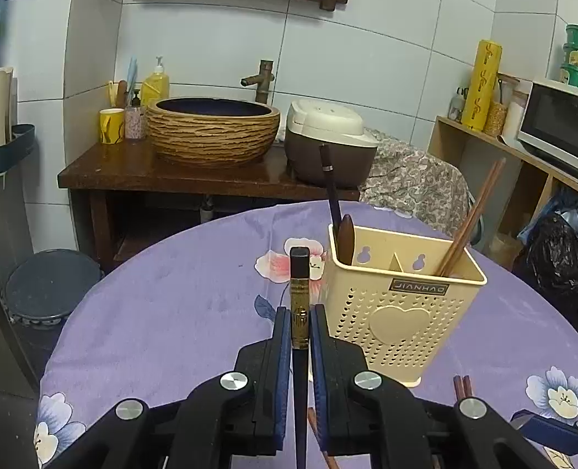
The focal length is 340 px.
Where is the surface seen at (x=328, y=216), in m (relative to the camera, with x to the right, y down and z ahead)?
(0.075, -0.033, 0.633)

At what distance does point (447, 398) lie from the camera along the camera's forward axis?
0.319 m

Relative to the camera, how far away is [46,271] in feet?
2.437

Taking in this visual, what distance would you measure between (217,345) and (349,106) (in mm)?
1095

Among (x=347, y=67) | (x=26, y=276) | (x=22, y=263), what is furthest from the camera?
(x=347, y=67)

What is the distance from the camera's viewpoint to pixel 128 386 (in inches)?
11.04

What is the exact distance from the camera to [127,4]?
87.4 cm

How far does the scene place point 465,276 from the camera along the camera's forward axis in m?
0.291

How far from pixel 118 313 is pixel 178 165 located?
55.1cm

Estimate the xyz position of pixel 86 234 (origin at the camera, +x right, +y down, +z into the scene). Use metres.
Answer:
(-0.617, 0.002, 0.901)

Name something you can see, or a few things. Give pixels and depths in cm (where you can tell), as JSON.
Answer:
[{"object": "lilac flowered tablecloth", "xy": [167, 311], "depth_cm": 38.2}, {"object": "dark brown-handled utensil", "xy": [336, 213]}]

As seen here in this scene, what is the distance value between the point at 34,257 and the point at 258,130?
73.8cm

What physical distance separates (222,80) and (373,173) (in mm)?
619

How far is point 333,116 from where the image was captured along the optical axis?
743 mm

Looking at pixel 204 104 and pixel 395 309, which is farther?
pixel 204 104

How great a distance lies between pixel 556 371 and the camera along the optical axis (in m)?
0.348

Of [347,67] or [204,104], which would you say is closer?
[204,104]

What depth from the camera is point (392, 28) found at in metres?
1.066
